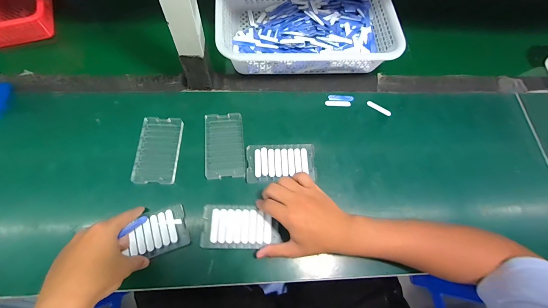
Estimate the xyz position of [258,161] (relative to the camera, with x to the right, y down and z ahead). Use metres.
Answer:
(-0.028, 0.012, 0.451)

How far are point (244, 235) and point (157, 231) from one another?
13.4cm

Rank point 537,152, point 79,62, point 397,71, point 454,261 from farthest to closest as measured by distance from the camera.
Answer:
1. point 397,71
2. point 79,62
3. point 537,152
4. point 454,261

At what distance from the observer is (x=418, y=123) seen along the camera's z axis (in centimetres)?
52.6

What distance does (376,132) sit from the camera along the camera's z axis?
1.650 ft

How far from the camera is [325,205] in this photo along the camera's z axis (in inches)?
14.56

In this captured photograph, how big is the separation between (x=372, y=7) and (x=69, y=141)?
0.671 meters

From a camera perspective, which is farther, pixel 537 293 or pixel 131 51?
pixel 131 51

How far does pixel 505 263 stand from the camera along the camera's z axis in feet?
1.030

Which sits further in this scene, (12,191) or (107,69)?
(107,69)

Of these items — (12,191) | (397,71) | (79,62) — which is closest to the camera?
(12,191)

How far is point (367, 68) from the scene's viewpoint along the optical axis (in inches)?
20.96

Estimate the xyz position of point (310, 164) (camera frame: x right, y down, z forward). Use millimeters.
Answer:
(65, 19, 458)

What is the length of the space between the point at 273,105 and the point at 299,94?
2.35 inches

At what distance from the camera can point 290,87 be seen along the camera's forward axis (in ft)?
1.724

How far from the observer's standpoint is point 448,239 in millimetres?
365

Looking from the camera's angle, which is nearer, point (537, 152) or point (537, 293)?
point (537, 293)

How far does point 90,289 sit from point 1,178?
305 millimetres

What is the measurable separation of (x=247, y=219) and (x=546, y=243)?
55.3 centimetres

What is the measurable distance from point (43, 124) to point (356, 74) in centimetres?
61.0

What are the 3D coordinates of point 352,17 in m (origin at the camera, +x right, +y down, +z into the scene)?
(0.177, -0.308, 0.574)

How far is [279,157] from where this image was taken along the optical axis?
1.494 feet

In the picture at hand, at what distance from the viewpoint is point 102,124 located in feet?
1.544
